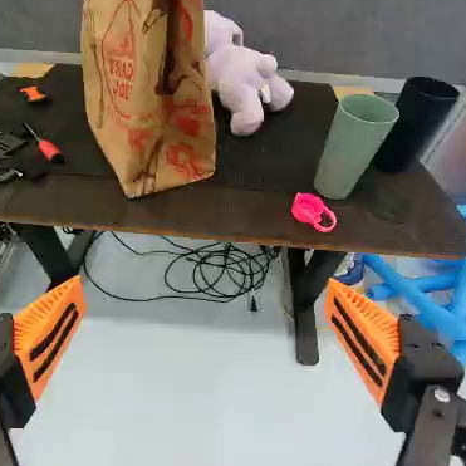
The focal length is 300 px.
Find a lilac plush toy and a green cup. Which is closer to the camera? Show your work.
Lilac plush toy: at (244, 79), depth ≈ 65.2 cm
Green cup: at (353, 150), depth ≈ 47.5 cm
Compare the depths: 47.5 < 65.2
Answer: green cup
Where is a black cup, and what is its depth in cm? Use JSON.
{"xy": [415, 124], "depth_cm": 54.3}
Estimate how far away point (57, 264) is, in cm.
101.8
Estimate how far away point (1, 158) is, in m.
0.592
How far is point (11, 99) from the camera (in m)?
0.760
